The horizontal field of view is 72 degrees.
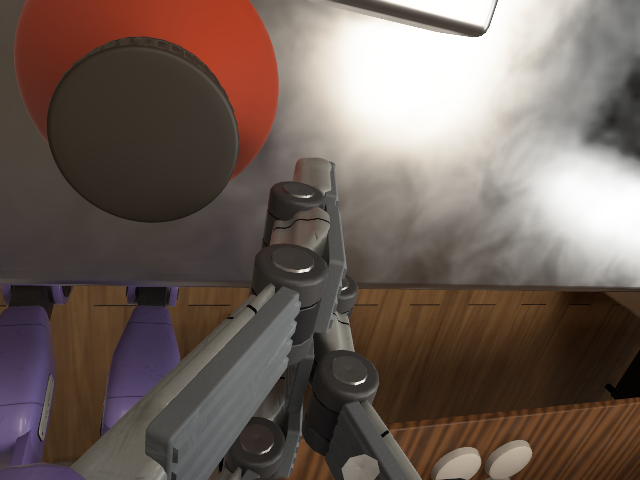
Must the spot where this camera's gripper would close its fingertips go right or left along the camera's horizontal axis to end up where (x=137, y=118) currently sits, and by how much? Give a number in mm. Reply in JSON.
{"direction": "left", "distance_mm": 31}

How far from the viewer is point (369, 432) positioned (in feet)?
0.29

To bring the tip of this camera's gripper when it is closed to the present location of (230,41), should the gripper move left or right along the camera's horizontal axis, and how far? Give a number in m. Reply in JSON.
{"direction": "left", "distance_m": 0.020}

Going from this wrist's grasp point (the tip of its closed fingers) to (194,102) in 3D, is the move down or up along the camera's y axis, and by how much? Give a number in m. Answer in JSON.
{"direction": "up", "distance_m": 0.040}

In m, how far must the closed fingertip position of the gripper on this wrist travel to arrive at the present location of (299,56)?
0.20

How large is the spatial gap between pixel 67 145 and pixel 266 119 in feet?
0.25

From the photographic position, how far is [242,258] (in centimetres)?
36.5

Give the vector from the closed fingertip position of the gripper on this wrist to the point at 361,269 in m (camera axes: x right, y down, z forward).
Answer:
(0.044, 0.015, 0.252)

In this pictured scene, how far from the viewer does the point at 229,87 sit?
0.13 metres

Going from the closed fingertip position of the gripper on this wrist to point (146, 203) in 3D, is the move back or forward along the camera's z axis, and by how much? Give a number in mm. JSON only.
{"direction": "back", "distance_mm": 55}

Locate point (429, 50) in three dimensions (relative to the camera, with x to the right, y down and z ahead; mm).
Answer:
(81, -140, 327)

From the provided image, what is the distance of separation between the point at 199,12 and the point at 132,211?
0.06m

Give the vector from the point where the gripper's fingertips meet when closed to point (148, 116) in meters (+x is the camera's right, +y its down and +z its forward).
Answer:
(-0.029, -0.037, -0.064)

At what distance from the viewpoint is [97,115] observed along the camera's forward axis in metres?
0.09

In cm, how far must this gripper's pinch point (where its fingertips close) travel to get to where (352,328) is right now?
160.4

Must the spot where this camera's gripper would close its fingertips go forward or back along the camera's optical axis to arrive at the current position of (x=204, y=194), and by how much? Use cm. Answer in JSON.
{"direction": "back", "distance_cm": 5.3}

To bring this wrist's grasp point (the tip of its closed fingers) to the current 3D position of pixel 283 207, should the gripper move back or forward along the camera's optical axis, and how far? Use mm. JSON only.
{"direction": "back", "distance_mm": 40}

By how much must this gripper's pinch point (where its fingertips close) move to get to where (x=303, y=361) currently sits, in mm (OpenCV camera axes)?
(2, 17, -48)

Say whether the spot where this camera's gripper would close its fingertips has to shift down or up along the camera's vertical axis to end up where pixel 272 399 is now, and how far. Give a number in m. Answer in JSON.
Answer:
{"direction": "down", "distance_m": 0.034}
